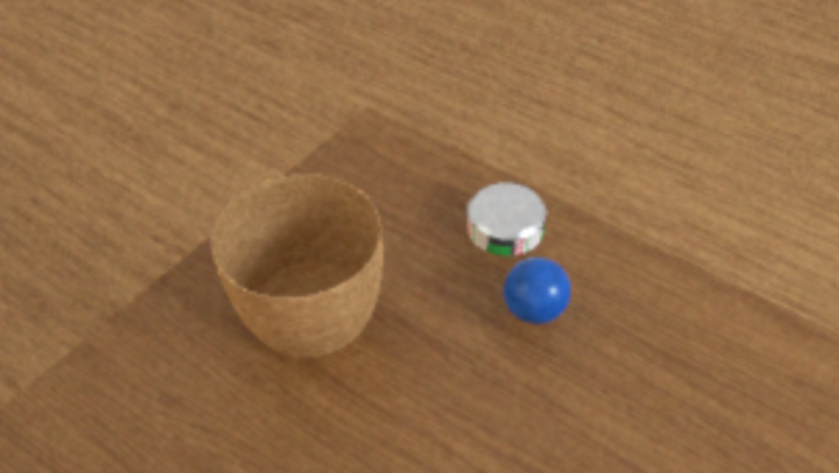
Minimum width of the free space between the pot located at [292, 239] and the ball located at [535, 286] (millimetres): 123
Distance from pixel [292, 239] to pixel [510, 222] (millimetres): 233
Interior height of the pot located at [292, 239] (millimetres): 111
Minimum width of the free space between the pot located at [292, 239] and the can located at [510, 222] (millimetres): 118
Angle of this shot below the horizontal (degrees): 47
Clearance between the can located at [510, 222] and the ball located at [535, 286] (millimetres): 42
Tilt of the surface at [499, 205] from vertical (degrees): 90
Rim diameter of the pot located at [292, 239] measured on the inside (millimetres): 156
